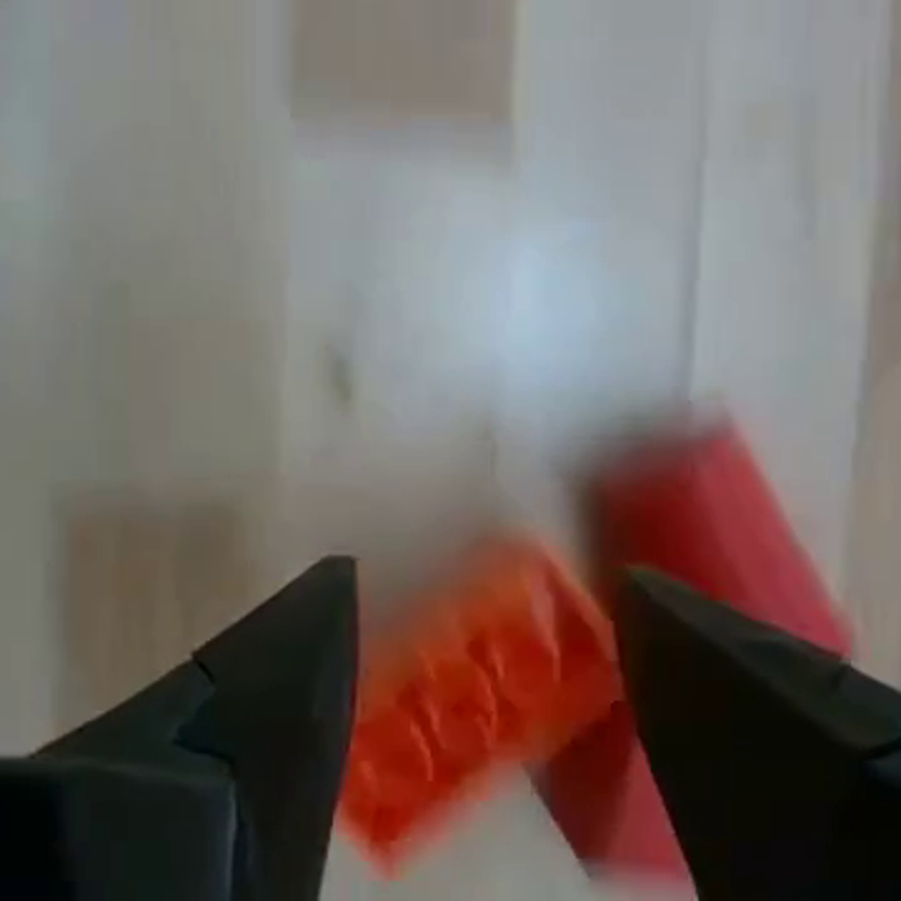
How much farther forward along the gripper's pointing direction is the orange-red studded brick at (474,697) than the fingertips (cm)? No need to be exact. Roughly 4 cm
Based on the wrist camera, what up or down move of the end effector aligns it with the orange-red studded brick at (474,697) (cm)? No need to be exact. Down by 4 cm
how far is the red brick at (712,536) in front of gripper along the direction its pointing
(Unit: cm) No need to be exact. Roughly 5 cm
Tell me the sideways distance I'd have to cover to line up with the red brick at (712,536). (Unit: cm) No need to be exact. Right by 5 cm
